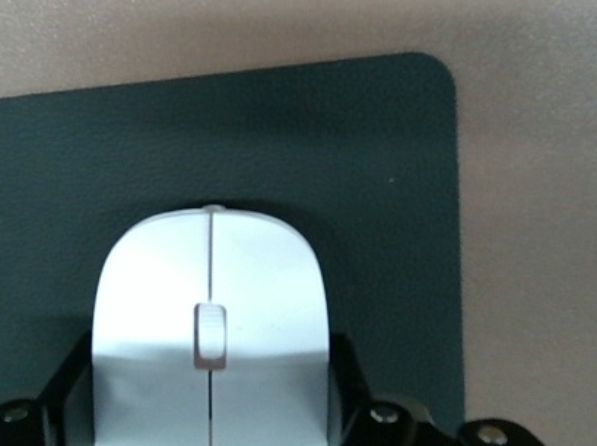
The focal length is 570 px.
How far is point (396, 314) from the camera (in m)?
0.160
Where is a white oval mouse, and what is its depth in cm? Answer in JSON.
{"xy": [210, 327], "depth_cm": 13.1}
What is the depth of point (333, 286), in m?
0.157
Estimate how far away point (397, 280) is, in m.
0.158
